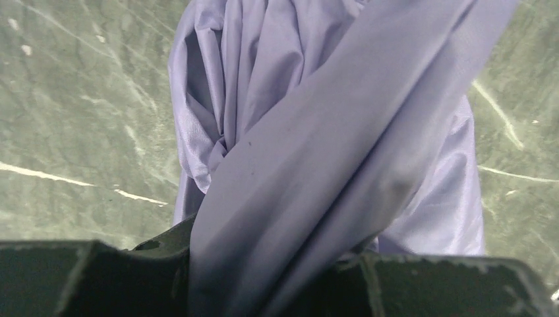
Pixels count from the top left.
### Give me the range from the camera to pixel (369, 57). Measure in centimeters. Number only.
6.3

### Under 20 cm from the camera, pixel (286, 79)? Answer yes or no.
Yes

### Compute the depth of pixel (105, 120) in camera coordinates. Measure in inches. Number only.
5.8

